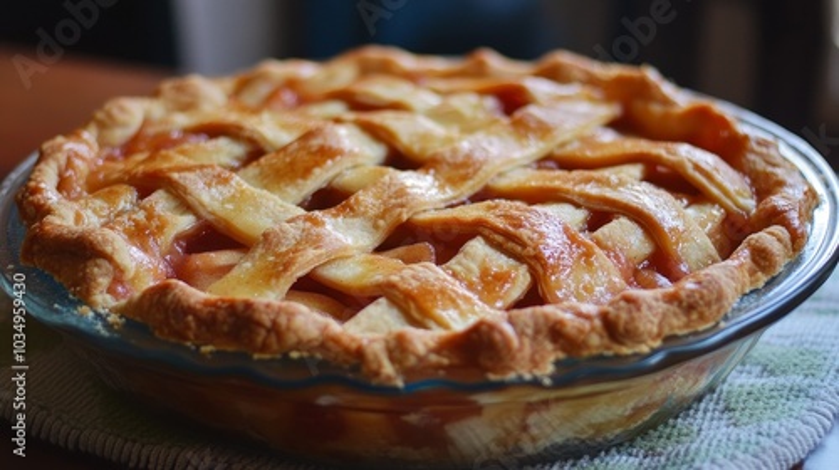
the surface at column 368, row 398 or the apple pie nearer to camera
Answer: surface at column 368, row 398
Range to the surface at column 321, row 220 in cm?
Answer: 50.6
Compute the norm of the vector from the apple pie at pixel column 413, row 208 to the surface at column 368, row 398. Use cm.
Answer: 8.8
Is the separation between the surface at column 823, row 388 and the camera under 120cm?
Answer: Yep.
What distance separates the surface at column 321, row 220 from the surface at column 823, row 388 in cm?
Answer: 15.3
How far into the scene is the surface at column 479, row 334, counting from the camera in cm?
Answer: 44.4
